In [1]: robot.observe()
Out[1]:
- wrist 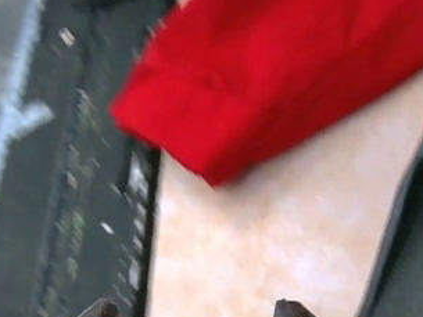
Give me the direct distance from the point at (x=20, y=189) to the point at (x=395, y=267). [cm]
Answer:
28.2 centimeters.
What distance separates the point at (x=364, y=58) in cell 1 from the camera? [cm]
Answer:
31.7 centimeters.
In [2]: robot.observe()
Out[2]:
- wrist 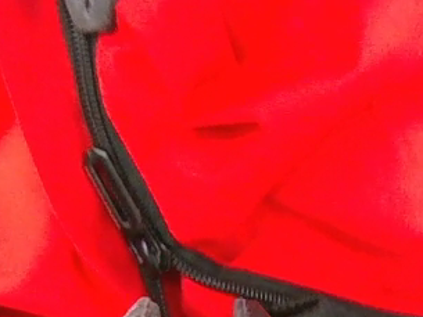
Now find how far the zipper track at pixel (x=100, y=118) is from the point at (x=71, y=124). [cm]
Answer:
0.9 centimeters.
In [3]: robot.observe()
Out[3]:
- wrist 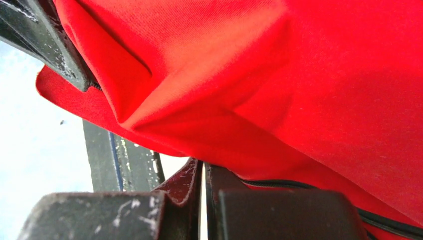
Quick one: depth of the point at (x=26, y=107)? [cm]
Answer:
39.0 centimeters.
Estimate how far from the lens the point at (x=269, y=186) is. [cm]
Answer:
13.2 centimeters.
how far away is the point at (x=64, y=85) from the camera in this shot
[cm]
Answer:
12.5 centimeters.
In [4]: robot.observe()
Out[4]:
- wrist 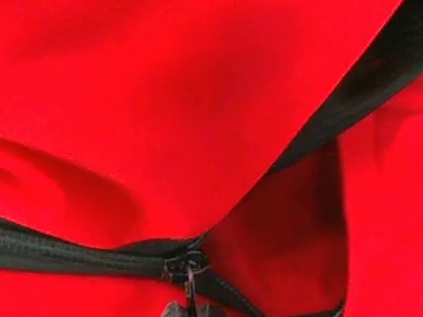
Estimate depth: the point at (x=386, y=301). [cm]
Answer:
23.2 centimeters.
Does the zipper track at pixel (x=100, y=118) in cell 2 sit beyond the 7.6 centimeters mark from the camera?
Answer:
Yes.
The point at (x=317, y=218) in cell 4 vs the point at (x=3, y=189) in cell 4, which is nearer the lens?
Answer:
The point at (x=3, y=189) in cell 4.
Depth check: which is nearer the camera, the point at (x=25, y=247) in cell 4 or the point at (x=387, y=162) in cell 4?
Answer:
The point at (x=25, y=247) in cell 4.
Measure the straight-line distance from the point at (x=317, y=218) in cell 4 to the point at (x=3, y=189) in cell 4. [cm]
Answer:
12.0 centimeters.
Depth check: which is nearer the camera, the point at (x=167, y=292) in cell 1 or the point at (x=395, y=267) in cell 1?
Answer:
The point at (x=395, y=267) in cell 1.
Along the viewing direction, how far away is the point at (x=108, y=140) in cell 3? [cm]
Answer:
28.9 centimeters.
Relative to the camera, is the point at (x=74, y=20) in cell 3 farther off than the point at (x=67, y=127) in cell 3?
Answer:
No.
